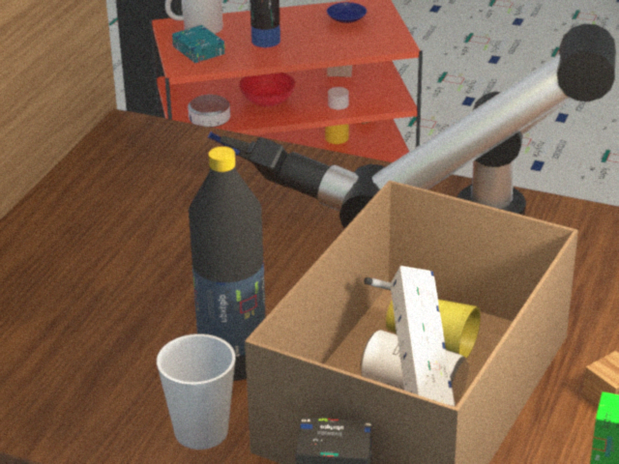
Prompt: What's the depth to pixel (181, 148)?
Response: 2.33 metres.

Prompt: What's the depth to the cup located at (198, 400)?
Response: 1.69 metres.

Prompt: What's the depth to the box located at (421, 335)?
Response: 1.77 metres.

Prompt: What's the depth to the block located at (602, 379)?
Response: 1.77 metres.

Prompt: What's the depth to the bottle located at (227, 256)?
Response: 1.74 metres.

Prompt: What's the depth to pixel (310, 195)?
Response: 2.10 metres.

